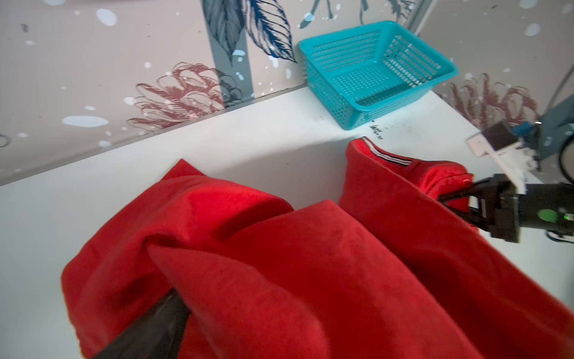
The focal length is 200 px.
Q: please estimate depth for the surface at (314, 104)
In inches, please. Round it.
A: 22
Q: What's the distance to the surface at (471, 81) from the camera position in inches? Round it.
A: 23
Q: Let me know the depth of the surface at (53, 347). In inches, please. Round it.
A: 11
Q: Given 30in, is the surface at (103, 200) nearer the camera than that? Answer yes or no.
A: yes
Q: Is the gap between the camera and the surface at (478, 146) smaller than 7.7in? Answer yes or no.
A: no
